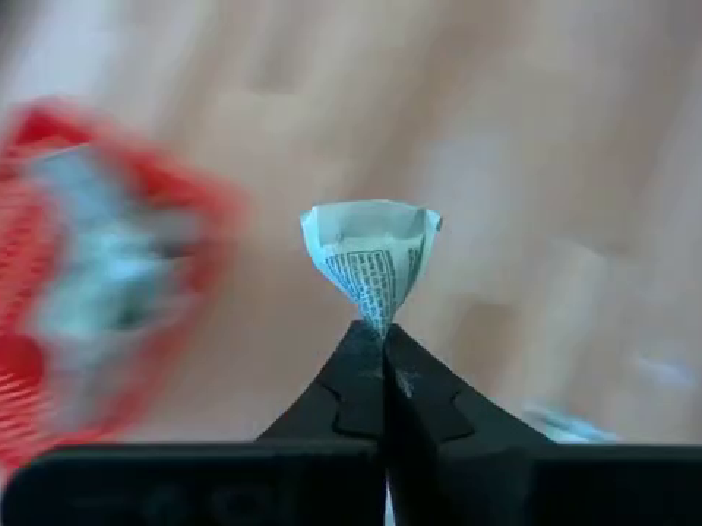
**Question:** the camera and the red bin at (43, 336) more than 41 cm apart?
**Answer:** no

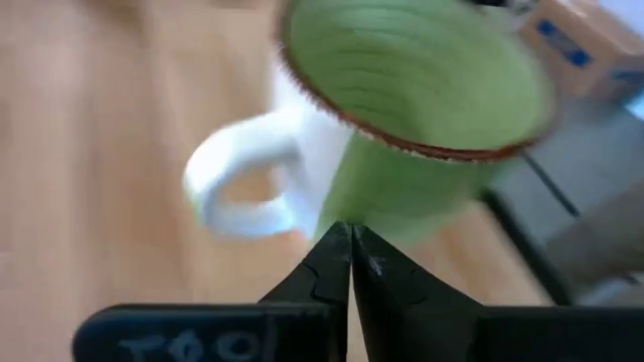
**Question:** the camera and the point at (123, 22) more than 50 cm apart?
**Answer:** no

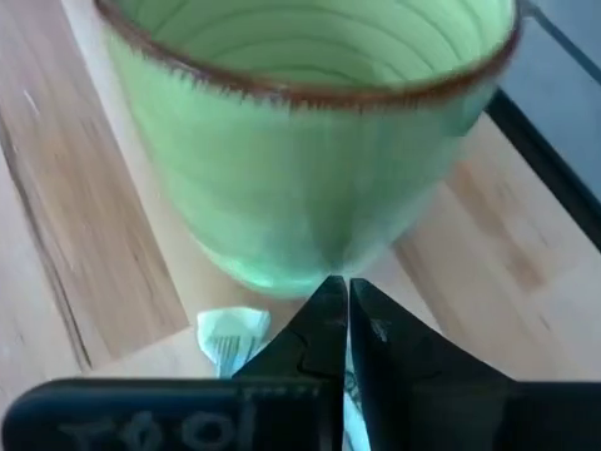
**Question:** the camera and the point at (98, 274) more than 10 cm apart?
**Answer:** yes

